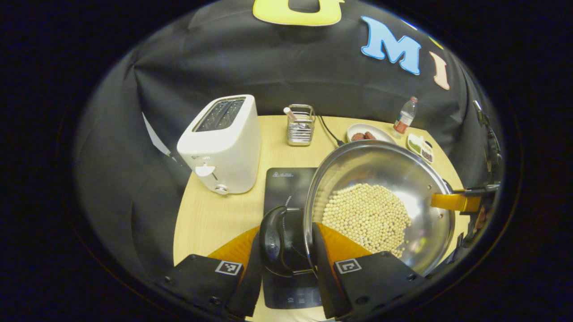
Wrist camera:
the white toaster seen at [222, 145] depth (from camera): 0.213 m.
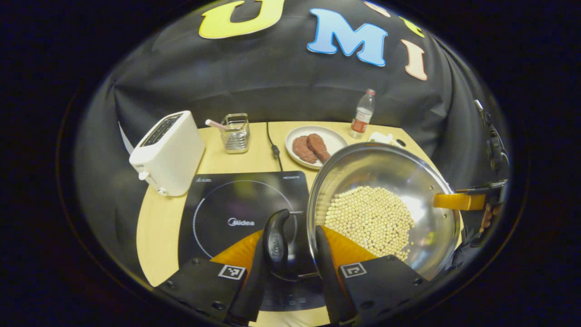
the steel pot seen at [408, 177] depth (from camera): 0.213 m.
